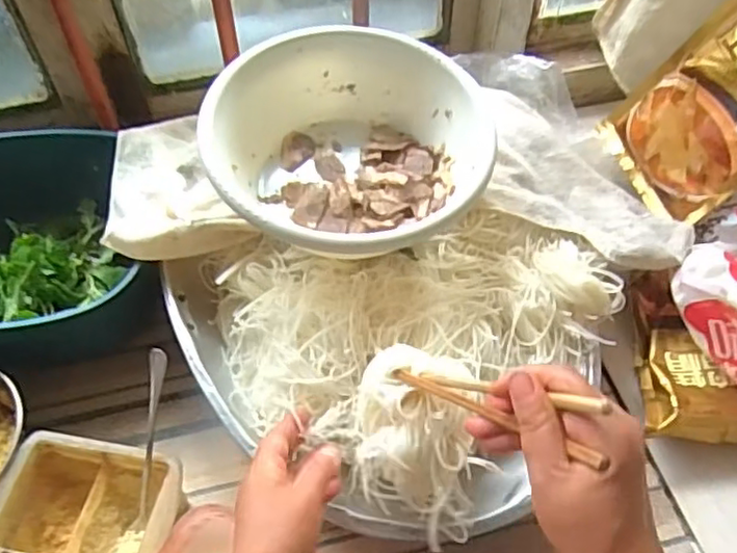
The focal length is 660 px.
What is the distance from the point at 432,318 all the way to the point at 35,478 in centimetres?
35.1

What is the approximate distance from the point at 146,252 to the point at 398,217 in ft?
0.78

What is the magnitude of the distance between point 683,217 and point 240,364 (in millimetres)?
501

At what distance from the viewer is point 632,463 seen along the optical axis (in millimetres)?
330

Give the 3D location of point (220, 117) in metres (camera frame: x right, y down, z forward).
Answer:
(-0.132, -0.143, 0.594)

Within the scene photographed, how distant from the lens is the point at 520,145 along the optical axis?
0.69 metres

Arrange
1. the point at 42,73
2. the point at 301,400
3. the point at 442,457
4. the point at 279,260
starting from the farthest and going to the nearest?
the point at 42,73 → the point at 279,260 → the point at 301,400 → the point at 442,457

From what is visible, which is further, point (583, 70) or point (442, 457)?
point (583, 70)

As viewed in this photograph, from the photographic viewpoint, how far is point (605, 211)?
66.8 centimetres

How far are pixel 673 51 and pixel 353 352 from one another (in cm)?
54.3

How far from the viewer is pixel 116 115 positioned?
2.622 feet

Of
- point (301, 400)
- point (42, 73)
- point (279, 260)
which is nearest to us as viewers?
point (301, 400)

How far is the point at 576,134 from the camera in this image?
0.79 metres

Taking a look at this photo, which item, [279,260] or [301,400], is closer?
[301,400]

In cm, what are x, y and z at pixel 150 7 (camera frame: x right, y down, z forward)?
(-23.9, -29.5, 72.2)

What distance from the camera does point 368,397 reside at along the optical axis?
51.0 cm

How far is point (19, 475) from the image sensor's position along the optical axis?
0.53 m

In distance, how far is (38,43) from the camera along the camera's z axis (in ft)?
2.34

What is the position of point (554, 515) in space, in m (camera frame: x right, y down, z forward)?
(0.094, 0.120, 0.336)

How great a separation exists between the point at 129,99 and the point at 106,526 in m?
0.49

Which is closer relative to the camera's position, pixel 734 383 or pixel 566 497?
pixel 566 497

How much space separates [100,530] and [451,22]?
687 millimetres

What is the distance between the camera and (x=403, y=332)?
0.55 meters
